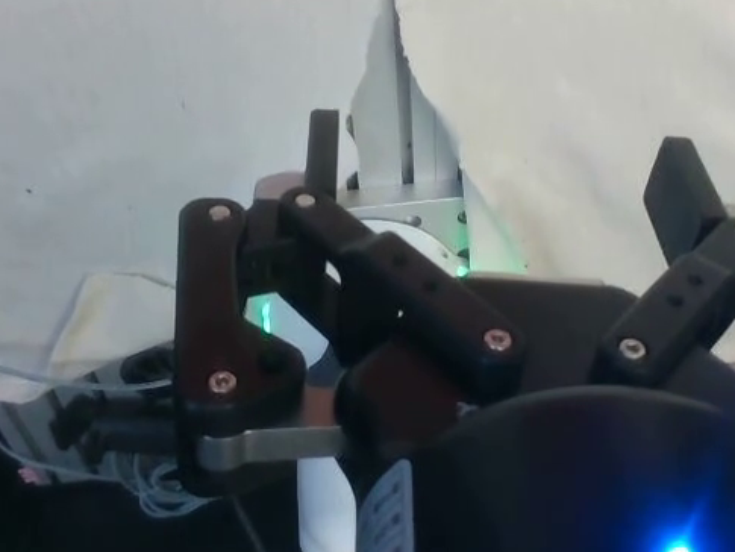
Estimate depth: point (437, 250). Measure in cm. ~68.1 cm
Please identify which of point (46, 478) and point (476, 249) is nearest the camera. Point (476, 249)
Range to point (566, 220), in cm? ~69.8 cm
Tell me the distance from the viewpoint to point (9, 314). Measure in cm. ~73.3 cm
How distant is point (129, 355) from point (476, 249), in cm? ~30.2 cm
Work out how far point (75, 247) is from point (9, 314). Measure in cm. ~9.7 cm
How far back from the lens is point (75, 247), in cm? ~68.4 cm
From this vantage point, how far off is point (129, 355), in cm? ~76.5 cm
